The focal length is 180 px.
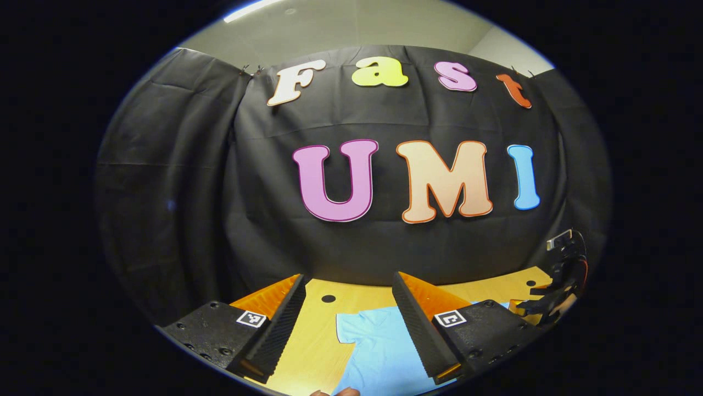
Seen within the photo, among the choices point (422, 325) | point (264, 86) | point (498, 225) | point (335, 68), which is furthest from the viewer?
point (264, 86)

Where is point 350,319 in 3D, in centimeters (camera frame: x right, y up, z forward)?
(-0.3, -40.0, 41.4)

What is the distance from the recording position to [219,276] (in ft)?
1.868

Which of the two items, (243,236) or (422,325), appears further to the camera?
(243,236)

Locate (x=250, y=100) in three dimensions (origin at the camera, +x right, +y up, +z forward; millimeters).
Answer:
(-546, 622, 687)

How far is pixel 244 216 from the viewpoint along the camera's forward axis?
0.665 metres

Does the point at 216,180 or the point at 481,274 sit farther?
the point at 216,180

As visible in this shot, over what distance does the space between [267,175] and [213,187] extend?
283 mm

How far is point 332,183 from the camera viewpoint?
22.64 inches

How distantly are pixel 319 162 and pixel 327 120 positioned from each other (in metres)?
0.188

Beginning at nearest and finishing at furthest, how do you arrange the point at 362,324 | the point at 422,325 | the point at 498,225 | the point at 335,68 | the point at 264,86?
the point at 422,325 → the point at 362,324 → the point at 498,225 → the point at 335,68 → the point at 264,86

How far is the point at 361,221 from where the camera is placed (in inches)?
22.49

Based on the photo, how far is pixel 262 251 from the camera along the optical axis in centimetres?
66.4

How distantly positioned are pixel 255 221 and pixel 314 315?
0.486 meters

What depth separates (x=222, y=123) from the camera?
612mm

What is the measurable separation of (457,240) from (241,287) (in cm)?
99.8

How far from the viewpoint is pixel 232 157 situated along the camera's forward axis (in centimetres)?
66.4

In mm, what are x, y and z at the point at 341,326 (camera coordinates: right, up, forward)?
(-26, -406, 378)

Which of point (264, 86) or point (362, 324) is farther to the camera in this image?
point (264, 86)

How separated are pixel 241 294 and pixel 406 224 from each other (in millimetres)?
883

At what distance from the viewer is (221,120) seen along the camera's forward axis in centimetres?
60.0

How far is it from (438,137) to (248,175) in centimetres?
75.2

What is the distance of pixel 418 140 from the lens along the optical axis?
1.681ft
